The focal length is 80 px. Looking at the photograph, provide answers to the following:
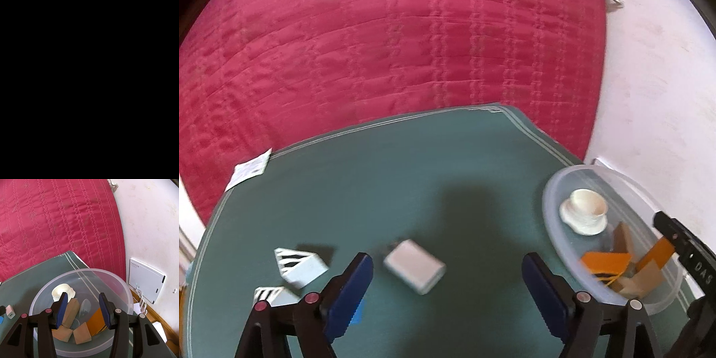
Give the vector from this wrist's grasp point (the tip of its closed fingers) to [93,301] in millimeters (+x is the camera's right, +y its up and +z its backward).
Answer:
(19, -34, -62)

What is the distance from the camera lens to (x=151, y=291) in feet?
1.97

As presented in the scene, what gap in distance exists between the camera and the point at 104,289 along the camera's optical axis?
0.21 metres

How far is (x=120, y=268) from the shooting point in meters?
0.83

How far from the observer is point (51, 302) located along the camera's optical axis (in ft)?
0.65

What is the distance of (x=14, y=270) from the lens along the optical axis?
0.45 meters

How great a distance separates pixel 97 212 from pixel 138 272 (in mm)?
635

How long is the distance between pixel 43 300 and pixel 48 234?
1.488 feet

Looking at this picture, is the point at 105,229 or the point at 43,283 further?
the point at 105,229

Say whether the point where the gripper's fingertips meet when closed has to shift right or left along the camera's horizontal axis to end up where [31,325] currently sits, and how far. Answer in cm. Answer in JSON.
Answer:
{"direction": "left", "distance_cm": 4.5}

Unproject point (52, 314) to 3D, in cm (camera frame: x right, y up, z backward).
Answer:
(-3.5, -4.3, -6.6)

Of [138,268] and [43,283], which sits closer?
[43,283]

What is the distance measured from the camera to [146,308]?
2.208 ft

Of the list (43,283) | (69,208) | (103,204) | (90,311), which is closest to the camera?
(90,311)

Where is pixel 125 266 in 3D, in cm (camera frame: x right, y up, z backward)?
(38.5, 2.8, -86.0)

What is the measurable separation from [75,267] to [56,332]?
0.868ft

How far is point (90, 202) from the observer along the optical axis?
494 mm

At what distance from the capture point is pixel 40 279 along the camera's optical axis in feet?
1.05

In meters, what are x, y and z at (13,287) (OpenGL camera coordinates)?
(-0.404, -0.098, -0.308)

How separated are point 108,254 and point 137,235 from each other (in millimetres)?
303

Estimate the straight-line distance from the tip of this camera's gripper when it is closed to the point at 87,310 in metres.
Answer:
0.06

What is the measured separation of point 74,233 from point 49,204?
288 mm

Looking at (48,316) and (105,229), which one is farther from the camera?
(105,229)

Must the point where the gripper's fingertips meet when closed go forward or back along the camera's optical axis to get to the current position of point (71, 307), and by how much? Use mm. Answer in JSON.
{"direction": "forward", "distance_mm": 22}

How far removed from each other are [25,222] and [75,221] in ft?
1.16

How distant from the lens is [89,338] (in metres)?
0.10

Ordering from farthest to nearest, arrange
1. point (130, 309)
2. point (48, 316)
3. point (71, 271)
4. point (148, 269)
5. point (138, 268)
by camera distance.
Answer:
point (138, 268)
point (148, 269)
point (71, 271)
point (130, 309)
point (48, 316)
